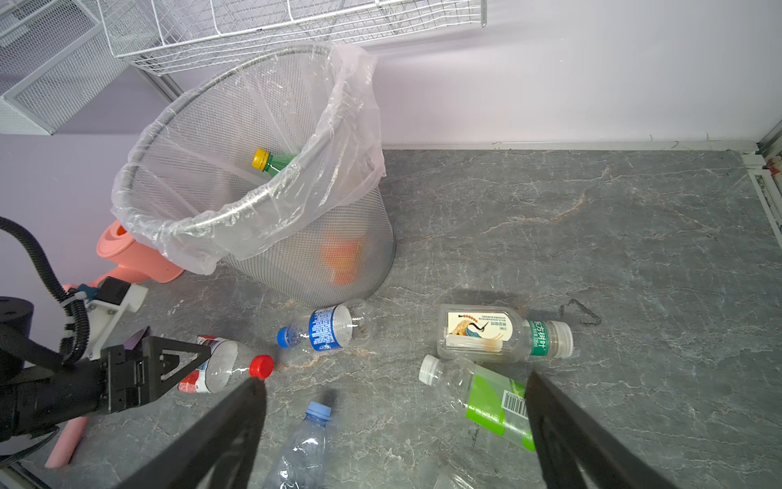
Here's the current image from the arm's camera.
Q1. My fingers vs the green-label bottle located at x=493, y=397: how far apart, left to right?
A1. 110 millimetres right.

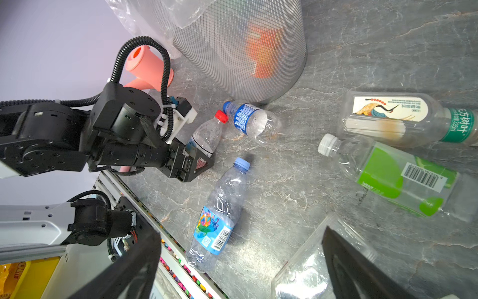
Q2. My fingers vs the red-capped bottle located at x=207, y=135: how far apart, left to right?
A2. 74 millimetres left.

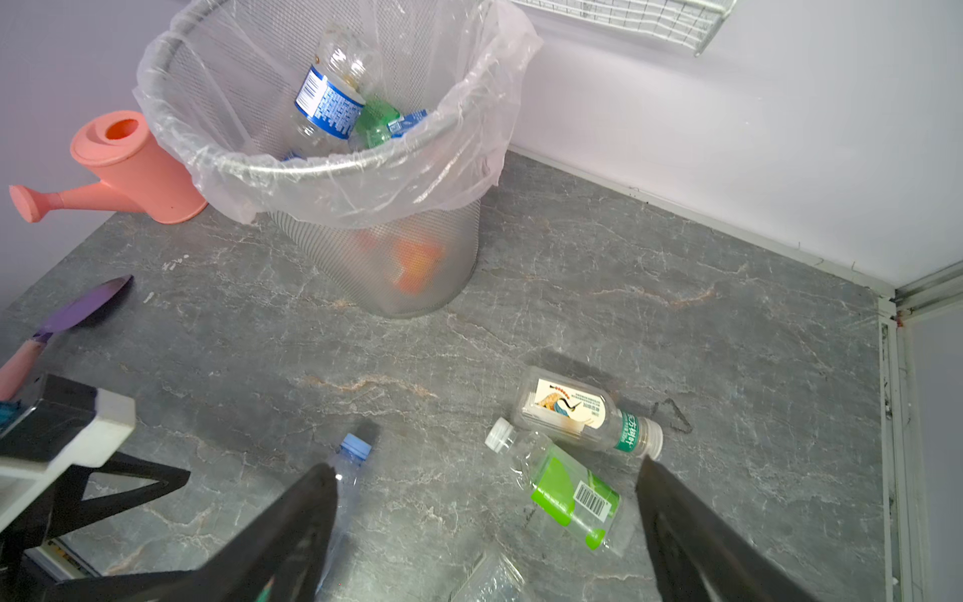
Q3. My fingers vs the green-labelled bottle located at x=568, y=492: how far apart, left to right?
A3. 83 millimetres right.

